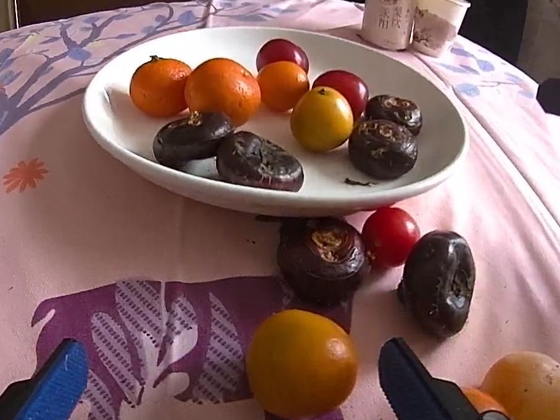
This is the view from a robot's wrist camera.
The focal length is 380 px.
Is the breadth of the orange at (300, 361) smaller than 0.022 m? no
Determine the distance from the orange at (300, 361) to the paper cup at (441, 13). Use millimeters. about 454 mm
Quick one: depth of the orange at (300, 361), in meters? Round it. about 0.11 m
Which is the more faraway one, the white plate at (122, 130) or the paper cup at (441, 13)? the paper cup
